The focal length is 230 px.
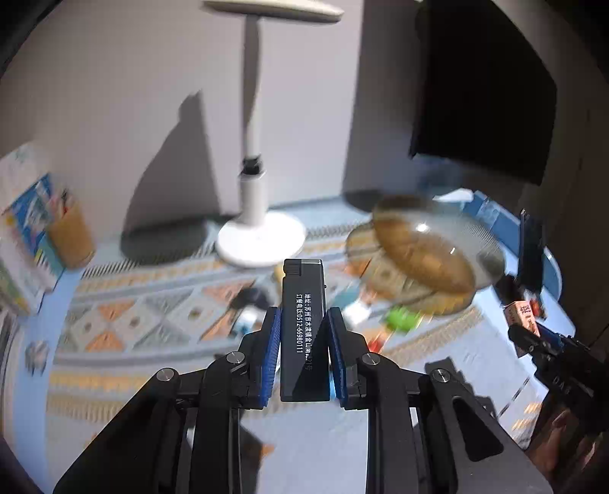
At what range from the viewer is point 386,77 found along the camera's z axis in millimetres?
364

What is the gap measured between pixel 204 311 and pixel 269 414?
16.2 cm

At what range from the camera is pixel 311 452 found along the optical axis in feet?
0.545

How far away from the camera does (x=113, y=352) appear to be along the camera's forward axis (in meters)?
0.218

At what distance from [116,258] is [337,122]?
1.703 feet

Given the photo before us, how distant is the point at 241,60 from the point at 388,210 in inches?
15.52

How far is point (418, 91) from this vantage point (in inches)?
12.47

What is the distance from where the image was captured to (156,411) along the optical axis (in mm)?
47

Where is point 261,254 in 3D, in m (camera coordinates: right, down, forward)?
(-0.064, 0.000, 0.368)

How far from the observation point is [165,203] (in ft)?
1.342

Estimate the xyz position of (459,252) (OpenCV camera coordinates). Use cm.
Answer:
(34.0, -0.3, 42.2)

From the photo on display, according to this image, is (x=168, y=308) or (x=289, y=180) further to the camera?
(x=289, y=180)

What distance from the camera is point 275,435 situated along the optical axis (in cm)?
18.0

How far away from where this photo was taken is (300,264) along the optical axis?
13.8 cm

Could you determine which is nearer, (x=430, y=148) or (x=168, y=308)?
(x=168, y=308)

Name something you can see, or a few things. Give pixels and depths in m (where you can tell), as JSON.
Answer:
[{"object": "black lighter", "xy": [302, 281], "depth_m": 0.131}, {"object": "pen holder", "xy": [70, 236]}, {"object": "white desk lamp", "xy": [259, 236], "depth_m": 0.402}, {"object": "patterned mat", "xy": [126, 323], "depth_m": 0.258}, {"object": "pink box", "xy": [520, 313]}]

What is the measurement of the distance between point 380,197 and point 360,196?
0.186ft

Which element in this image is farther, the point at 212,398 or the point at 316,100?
the point at 316,100
